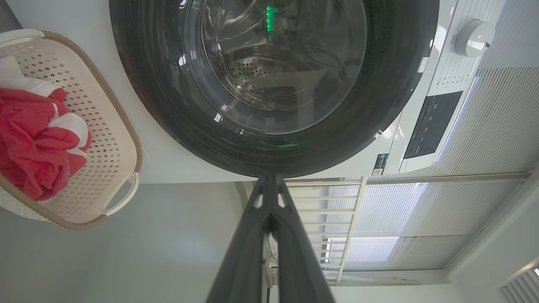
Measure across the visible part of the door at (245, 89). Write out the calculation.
Real size ~ 46.4 cm
Endpoints: (134, 89), (413, 89)
Size in the image = 413 - 134 = 279 px
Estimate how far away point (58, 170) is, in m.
0.27
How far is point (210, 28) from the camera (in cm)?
35.5
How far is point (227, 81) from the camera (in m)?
0.41
